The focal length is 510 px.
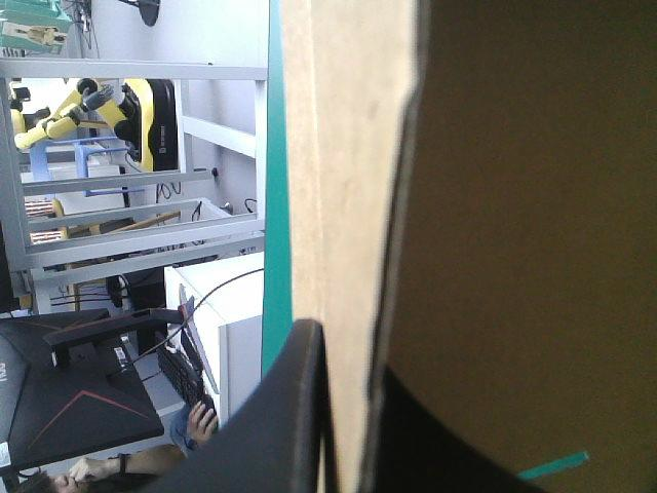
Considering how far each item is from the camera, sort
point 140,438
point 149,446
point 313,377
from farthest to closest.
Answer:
point 149,446 > point 140,438 > point 313,377

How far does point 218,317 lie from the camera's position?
1369mm

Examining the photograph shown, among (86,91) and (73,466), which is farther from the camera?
(86,91)

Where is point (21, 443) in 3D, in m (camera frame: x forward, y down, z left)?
(1.132, 0.491, 0.670)

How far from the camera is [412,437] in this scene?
0.231ft

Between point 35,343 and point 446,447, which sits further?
point 35,343

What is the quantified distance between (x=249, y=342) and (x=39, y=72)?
954 mm

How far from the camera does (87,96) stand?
2.94m

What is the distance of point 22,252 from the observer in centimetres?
160.0

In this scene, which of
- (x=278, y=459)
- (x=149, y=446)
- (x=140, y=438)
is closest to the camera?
(x=278, y=459)

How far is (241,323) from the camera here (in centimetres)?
136.9

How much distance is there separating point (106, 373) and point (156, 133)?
206.5cm

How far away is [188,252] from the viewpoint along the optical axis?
1973 millimetres

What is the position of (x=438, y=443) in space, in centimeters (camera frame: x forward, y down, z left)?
(6.9, 3.0, -1.5)

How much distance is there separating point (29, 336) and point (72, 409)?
1.224 feet

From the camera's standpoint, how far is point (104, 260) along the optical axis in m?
1.92

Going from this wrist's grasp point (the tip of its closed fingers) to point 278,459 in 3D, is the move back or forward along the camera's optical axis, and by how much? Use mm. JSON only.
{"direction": "back", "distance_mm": 55}

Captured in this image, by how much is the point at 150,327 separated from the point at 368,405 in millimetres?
1541

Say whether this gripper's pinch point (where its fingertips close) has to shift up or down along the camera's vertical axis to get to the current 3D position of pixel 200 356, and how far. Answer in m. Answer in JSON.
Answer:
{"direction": "down", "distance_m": 0.365}

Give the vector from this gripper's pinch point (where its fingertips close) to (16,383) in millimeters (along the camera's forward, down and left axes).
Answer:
(1185, 382, 783)

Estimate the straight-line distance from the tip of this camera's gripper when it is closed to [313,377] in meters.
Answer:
0.03

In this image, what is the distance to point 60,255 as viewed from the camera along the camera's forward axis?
1.66 metres

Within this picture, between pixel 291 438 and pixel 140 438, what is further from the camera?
pixel 140 438

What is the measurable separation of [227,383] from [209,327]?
160mm

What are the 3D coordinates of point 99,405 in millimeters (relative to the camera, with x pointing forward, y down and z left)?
(1261, 453, 554)

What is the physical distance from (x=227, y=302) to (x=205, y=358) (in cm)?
17.0

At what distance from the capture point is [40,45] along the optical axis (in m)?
2.69
